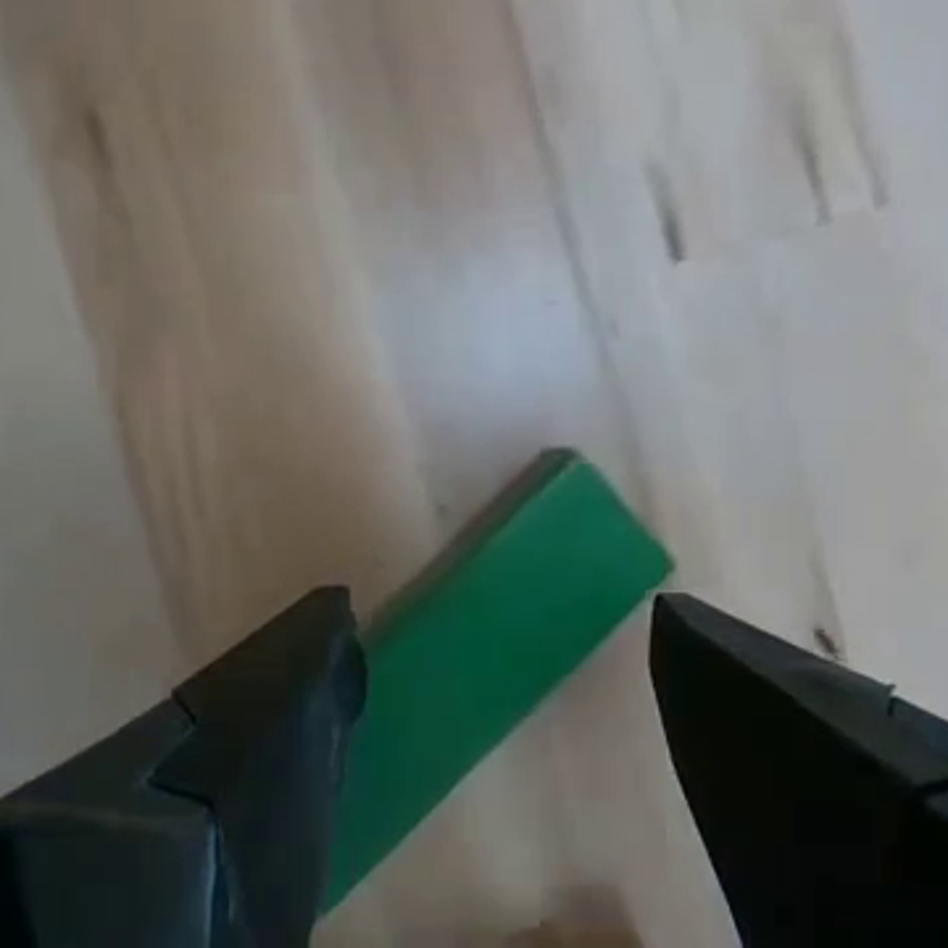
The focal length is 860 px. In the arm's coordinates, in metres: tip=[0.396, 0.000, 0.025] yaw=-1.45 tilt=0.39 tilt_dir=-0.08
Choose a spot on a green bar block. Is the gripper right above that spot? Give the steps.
Green bar block: pixel (522, 601)
Where the gripper would land: (498, 608)
Offset right in the picture ≈ 0.004 m
Offset up in the picture ≈ 0.001 m
Picture right, in the arm's axes = (cos(yaw), sin(yaw)) = (cos(-1.45), sin(-1.45)) = (0.121, -0.993)
Picture up, in the arm's axes = (-sin(yaw), cos(yaw)) = (0.993, 0.121)
Move = offset right · picture right + offset up · picture up = 0.004 · (0.121, -0.993) + 0.001 · (0.993, 0.121) = (0.001, -0.004) m
Goal = tip + move = (0.396, 0.000) + (0.001, -0.004) = (0.397, -0.004) m
Length of the move = √(0.001² + (-0.004)²) = 0.004 m
Lined up (within 0.02 m)? 0.004 < 0.02, so yes
